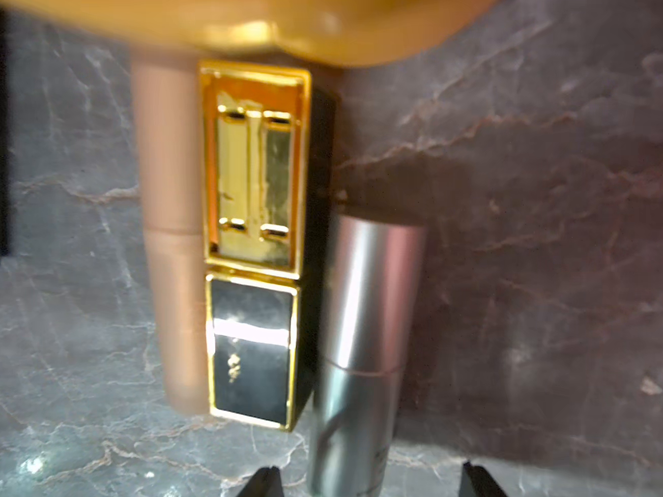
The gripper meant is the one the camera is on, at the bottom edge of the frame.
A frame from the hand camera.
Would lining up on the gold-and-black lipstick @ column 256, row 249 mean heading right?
no

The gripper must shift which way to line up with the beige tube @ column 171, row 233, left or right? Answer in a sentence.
With the gripper as reference, the beige tube @ column 171, row 233 sits to the left.

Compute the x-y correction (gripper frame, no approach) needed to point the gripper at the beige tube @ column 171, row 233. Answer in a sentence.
To center the beige tube @ column 171, row 233 on the tool axis, the gripper moves 47 mm left and 64 mm up.

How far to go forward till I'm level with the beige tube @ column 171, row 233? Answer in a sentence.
The forward offset of the beige tube @ column 171, row 233 from the gripper's fingertips along the gripper's axis is 16 mm.

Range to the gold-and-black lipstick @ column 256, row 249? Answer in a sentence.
The distance from the camera to the gold-and-black lipstick @ column 256, row 249 is 76 mm.

